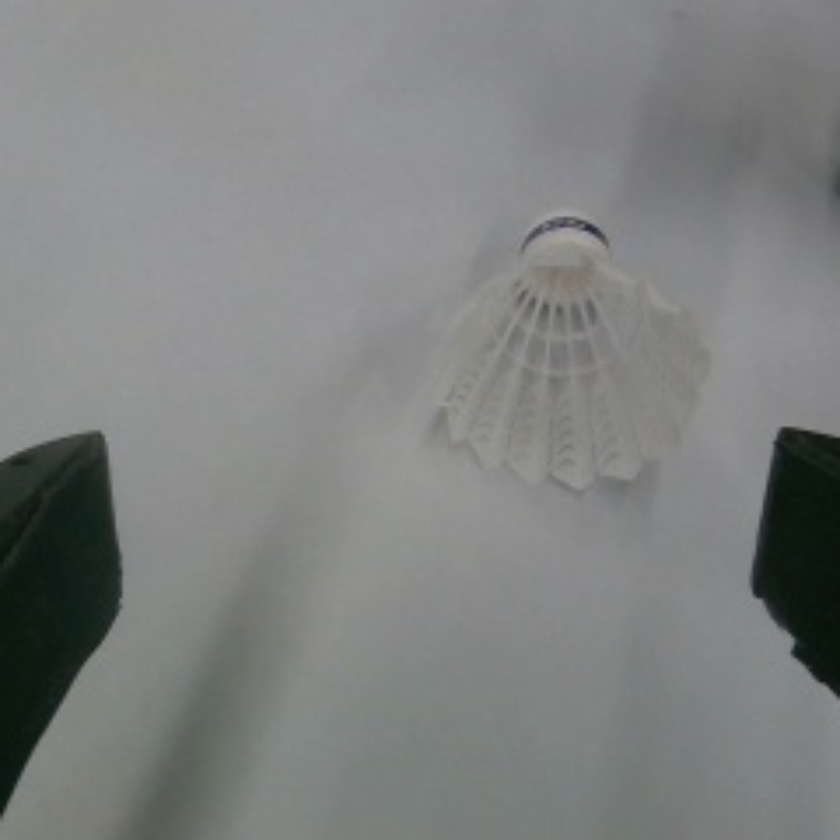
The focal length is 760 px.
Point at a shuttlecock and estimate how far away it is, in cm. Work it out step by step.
Location: (565, 362)
Edges: (476, 288), (655, 461)
Span in pixels = sqrt((655 - 476)**2 + (461 - 288)**2) = 249 px
Physical span ~ 7.1 cm
Depth = focal length * physical span / span in pixels = 760 * 7.1 / 249 = 21.7 cm
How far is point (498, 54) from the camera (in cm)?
28.6
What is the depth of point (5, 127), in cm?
21.9
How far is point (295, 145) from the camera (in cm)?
24.0
